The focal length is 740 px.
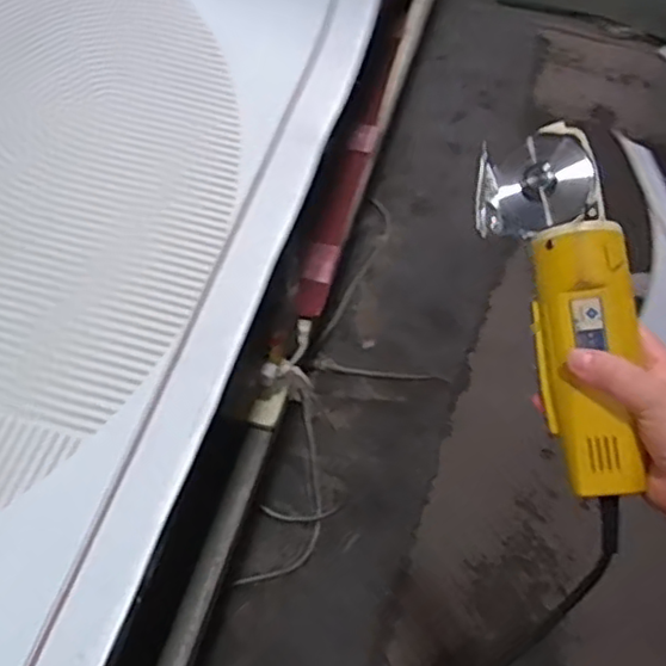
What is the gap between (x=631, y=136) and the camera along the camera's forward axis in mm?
1794

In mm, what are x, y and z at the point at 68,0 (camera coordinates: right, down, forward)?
(-356, -449, 992)

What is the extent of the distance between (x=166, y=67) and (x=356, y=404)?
2.510 feet

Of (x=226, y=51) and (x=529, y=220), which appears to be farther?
(x=226, y=51)

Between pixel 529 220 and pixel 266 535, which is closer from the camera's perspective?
pixel 529 220

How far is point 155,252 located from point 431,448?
81.8 cm

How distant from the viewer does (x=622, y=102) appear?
1823mm

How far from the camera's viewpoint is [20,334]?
75.7 centimetres

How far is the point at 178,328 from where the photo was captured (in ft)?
2.45

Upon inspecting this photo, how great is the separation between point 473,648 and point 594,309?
0.99 metres

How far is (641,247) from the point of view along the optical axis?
168.0cm

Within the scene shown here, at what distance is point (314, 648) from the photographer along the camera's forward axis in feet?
4.24

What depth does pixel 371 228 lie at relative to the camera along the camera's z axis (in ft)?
5.53

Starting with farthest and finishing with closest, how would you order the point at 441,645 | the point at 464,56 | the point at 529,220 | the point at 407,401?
the point at 464,56, the point at 407,401, the point at 441,645, the point at 529,220

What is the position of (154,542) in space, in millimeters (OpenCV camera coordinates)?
(-155, 182, 658)

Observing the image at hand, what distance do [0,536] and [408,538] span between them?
0.85m

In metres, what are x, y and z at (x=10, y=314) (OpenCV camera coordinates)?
(-0.333, -0.020, 0.773)

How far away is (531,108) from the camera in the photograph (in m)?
1.83

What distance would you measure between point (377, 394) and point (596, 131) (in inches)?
35.47

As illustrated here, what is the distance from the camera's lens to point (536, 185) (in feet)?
1.59

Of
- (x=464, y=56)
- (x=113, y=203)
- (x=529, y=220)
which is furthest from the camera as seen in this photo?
(x=464, y=56)

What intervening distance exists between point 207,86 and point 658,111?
4.497 ft

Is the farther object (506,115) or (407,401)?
(506,115)
